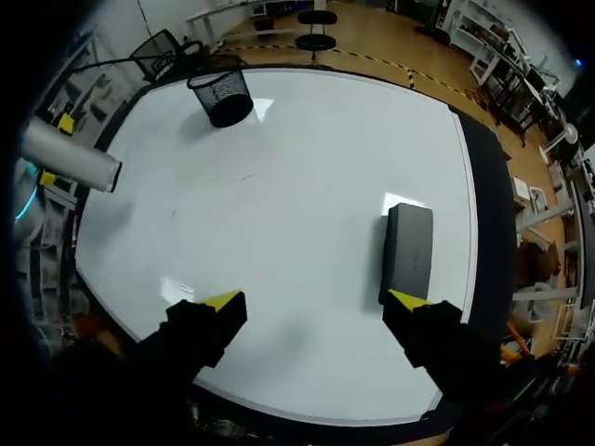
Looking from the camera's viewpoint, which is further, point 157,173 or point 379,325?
point 157,173

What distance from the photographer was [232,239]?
228 millimetres

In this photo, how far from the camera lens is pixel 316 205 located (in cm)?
23.5

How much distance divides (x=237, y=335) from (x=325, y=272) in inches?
5.28

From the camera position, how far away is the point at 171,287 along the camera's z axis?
0.694ft

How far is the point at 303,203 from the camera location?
0.777 ft

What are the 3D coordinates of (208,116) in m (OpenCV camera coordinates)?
(-0.173, -0.180, 0.262)

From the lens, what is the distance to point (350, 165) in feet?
0.815

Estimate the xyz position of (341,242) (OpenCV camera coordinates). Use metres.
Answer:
(0.035, 0.023, 0.223)

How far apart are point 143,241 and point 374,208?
35.2cm

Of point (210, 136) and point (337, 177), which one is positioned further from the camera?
point (210, 136)

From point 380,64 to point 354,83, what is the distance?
191.8cm

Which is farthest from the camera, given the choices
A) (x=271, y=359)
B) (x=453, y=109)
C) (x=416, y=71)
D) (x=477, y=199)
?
(x=416, y=71)

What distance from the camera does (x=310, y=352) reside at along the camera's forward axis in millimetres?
191

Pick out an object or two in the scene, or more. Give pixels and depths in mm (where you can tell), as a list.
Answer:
- probe [70,156]
- cup [221,96]: 215 mm
- eraser [409,252]: 179 mm

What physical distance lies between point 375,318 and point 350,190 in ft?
0.517

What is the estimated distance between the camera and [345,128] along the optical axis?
265 millimetres

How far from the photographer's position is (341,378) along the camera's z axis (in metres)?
0.180
